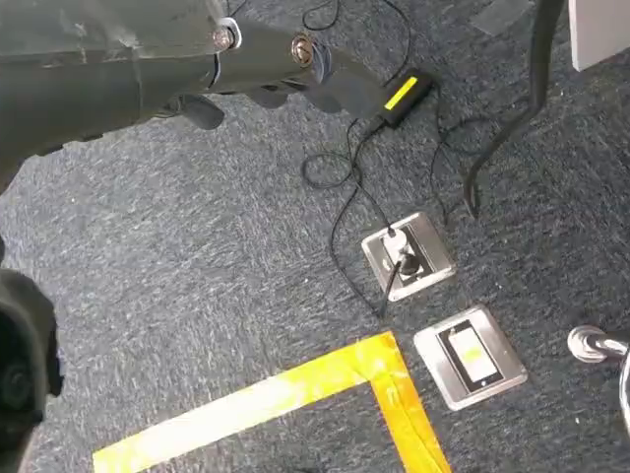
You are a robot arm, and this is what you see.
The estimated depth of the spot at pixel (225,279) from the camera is 0.76 m.
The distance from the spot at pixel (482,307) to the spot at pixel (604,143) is 0.30 m.
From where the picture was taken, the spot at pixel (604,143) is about 0.65 m away.
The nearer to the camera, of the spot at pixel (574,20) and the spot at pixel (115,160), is the spot at pixel (574,20).
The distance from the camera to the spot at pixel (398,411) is 0.62 m.
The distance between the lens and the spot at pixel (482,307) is 0.63 m.
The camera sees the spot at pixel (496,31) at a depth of 0.75 m.
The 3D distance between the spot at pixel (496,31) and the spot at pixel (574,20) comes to 0.17 m.
